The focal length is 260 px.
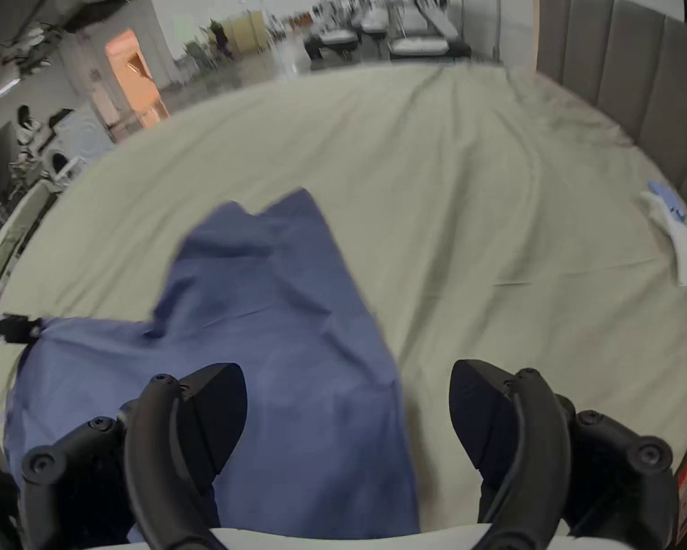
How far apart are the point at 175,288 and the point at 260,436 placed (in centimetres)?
15.2

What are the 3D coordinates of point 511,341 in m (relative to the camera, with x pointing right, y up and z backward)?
(0.115, -0.048, -0.150)

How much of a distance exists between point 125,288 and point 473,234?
37.2cm

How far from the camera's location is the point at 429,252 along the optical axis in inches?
7.83

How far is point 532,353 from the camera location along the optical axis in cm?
14.2

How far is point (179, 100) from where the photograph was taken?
3491mm

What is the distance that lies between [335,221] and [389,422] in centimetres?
17.2

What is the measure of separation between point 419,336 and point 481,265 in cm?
7.7

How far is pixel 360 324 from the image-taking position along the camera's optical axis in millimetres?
170

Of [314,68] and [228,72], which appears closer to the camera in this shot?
[314,68]

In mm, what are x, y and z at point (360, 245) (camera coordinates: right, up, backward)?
(15, 25, -214)

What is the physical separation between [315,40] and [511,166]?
3.636 metres

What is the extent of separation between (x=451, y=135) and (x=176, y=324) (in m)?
0.386

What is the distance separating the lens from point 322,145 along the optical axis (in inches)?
12.52

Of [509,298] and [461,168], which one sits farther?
[461,168]

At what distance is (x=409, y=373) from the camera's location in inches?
6.04

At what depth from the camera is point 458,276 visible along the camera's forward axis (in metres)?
0.184

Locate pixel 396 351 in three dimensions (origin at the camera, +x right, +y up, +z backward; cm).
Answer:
(3.5, -5.1, -16.2)

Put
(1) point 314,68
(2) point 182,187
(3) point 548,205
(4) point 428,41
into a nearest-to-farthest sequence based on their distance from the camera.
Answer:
(3) point 548,205 < (2) point 182,187 < (4) point 428,41 < (1) point 314,68

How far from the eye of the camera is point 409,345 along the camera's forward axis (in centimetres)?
16.3

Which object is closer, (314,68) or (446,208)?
(446,208)

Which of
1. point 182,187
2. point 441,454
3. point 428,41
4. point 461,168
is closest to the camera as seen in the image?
point 441,454

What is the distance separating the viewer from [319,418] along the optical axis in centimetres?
14.1
